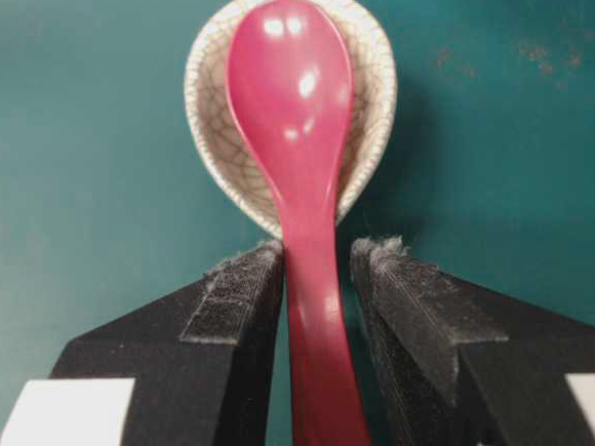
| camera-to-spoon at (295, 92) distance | 200mm. |
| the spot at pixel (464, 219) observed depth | 204mm. |
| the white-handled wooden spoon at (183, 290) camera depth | Not visible. |
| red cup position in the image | Red cup not found. |
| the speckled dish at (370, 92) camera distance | 203mm. |
